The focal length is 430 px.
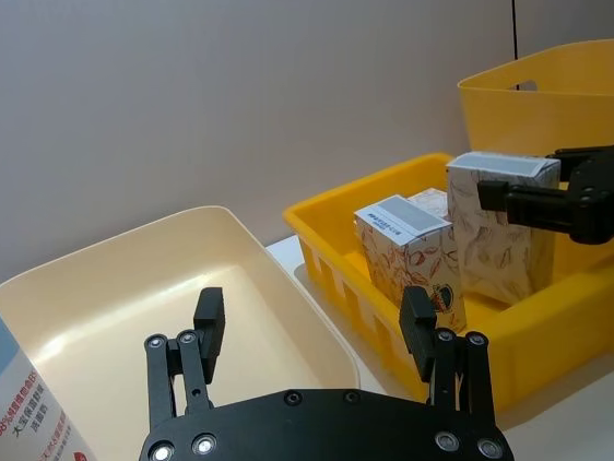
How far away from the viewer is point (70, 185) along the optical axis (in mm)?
412

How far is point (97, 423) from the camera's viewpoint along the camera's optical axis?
1.053 feet

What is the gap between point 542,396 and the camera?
10.00 inches

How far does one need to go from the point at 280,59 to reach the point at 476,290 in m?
0.299

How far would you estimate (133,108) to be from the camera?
16.14 inches

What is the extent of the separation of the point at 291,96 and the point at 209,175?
0.124 metres

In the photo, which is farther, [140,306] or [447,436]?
[140,306]

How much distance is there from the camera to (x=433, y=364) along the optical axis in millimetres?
153

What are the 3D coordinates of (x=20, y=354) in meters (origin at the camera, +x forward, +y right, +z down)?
(0.223, -0.151, 0.065)

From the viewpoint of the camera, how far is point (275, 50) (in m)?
0.443

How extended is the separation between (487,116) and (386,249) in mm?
280

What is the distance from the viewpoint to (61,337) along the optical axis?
424 mm

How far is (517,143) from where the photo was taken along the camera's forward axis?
17.49 inches

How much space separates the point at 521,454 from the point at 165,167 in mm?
382

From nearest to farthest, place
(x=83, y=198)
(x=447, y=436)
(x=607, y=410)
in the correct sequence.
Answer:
(x=447, y=436), (x=607, y=410), (x=83, y=198)

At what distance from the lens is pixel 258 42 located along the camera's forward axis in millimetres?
433

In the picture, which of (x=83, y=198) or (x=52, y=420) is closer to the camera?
(x=52, y=420)

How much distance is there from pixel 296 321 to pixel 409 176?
215 millimetres

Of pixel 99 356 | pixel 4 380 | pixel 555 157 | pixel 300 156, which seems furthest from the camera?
pixel 300 156

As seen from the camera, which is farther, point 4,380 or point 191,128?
point 191,128

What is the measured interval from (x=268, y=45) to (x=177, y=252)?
0.237 meters

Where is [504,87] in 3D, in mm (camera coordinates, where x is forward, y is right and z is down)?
(525, 242, -175)

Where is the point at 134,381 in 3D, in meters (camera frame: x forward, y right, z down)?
(0.352, -0.142, 0.125)
